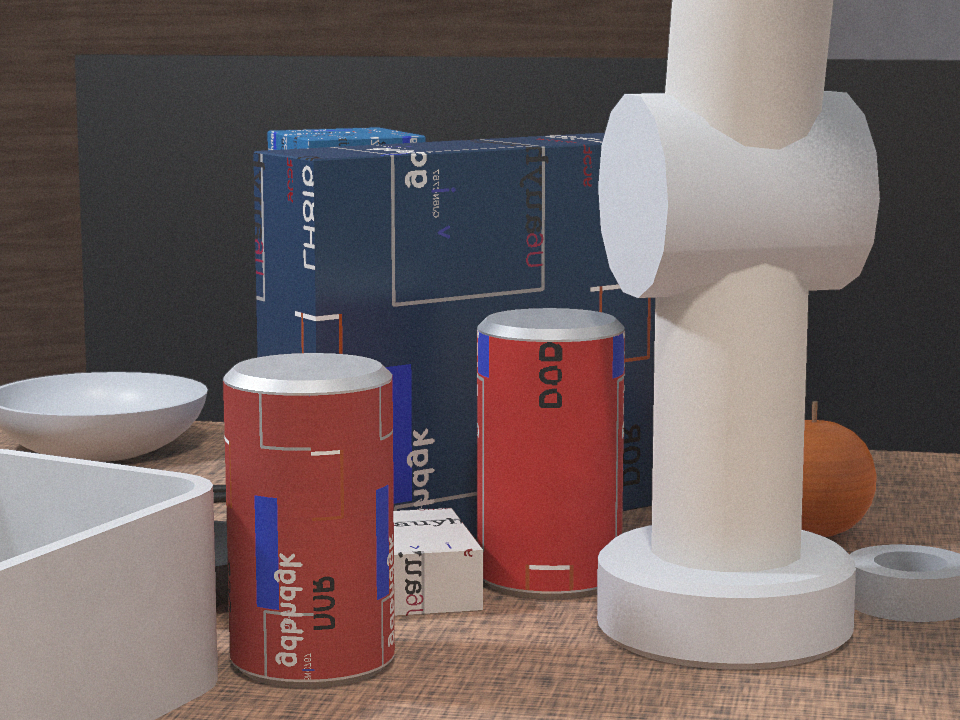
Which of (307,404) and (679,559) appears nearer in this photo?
(307,404)

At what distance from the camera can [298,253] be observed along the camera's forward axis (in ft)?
3.075

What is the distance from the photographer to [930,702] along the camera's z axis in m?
0.774

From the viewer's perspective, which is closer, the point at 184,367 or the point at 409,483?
the point at 409,483

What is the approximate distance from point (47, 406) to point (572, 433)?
0.452 m

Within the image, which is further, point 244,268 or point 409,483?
point 244,268

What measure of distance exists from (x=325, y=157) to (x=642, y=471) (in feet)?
0.827

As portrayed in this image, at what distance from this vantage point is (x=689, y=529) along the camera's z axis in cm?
82.5

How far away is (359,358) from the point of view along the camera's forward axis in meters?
0.812

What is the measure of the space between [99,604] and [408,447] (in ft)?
0.896

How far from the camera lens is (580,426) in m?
0.887

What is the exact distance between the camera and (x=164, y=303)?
1.551 m

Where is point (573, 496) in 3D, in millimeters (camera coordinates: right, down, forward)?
(41, 60, 892)

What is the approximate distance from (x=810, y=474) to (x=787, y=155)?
0.232 m

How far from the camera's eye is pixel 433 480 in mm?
982

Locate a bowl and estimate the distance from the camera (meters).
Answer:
(99, 398), 1.240 meters

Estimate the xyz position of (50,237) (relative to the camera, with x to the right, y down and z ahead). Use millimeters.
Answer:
(-835, -238, 3946)

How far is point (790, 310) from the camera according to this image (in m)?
0.811
